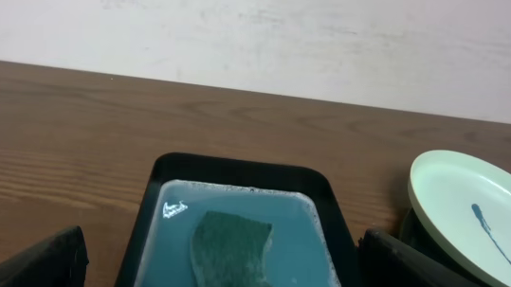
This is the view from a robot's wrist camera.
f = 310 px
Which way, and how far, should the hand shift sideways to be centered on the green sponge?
Best guess: 0.3 inches right.

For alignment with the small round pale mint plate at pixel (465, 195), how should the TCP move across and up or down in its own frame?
Move the gripper 11.4 inches right and 6.0 inches down.

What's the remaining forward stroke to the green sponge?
Around 5.2 inches forward.

